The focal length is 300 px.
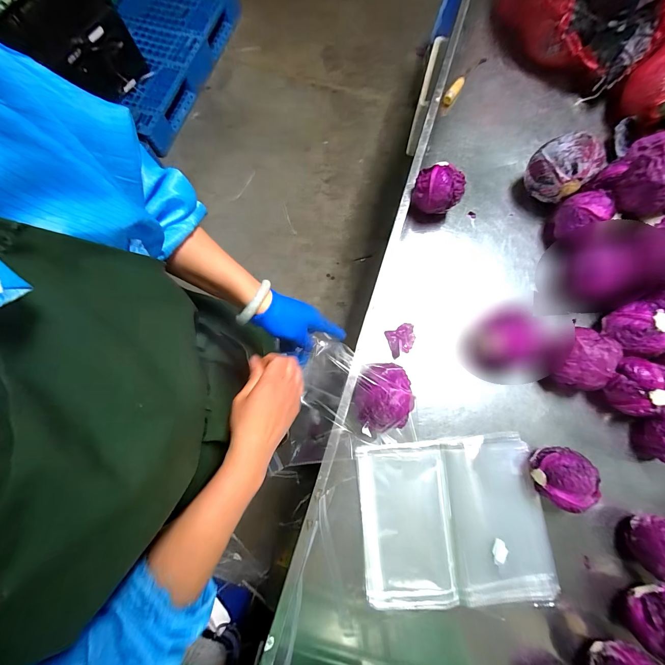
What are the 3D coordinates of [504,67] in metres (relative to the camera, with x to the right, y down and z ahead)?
(0.466, -0.715, 0.812)

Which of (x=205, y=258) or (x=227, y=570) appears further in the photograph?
(x=227, y=570)

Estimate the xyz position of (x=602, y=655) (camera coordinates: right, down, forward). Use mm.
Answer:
(426, 510, 475)

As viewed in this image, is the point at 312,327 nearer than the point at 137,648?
No

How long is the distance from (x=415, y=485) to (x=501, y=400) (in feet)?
0.814

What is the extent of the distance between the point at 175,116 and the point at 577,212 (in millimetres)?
1878

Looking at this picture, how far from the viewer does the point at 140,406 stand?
214 millimetres

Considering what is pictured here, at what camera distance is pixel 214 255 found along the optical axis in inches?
15.04

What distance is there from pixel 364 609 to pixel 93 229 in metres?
0.945

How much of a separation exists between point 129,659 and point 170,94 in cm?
198.1

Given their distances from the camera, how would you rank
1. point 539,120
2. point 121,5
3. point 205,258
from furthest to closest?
1. point 121,5
2. point 539,120
3. point 205,258

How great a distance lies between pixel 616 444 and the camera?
59.7 centimetres

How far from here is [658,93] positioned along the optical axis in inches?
25.33

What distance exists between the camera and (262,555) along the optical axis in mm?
1221

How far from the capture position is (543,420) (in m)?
0.604

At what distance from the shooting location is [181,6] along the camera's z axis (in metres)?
1.569

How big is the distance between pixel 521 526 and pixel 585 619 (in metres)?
0.201

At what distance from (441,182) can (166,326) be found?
0.602 metres

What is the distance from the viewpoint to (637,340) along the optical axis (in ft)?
1.791

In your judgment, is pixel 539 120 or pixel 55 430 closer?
pixel 55 430

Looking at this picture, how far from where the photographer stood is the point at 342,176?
158.1 centimetres

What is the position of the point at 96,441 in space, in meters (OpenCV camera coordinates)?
(-0.142, 0.065, 0.180)

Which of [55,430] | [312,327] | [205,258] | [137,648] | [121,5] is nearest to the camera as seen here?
[55,430]
